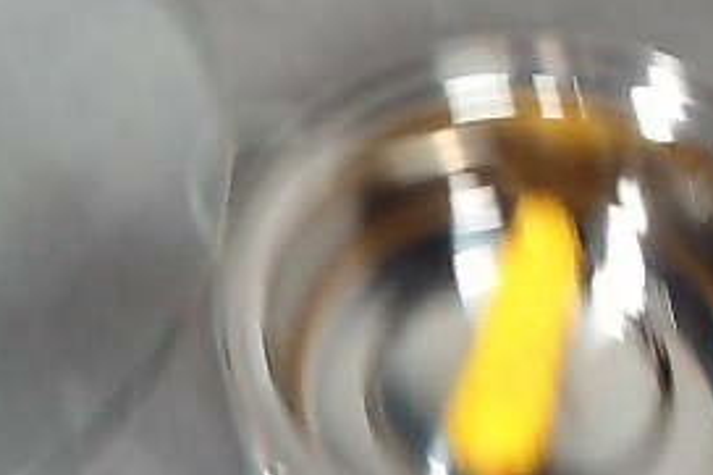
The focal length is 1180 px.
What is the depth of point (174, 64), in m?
0.692
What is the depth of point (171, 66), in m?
0.691
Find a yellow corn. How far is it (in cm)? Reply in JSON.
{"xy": [517, 347], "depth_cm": 49.2}
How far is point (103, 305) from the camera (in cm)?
62.1
